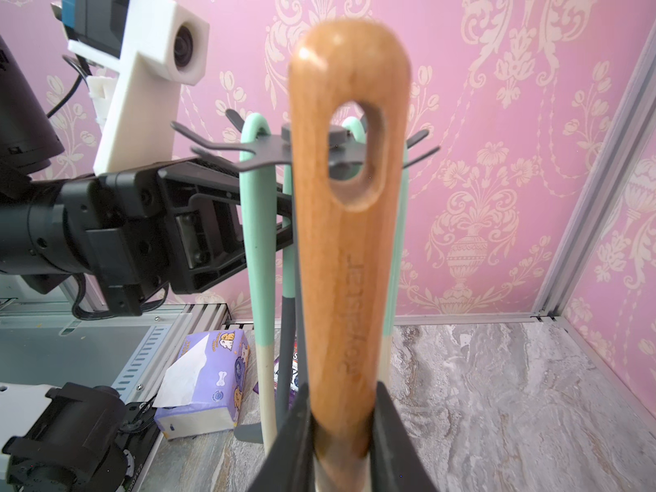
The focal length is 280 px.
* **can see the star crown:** false
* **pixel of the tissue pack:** (200,384)
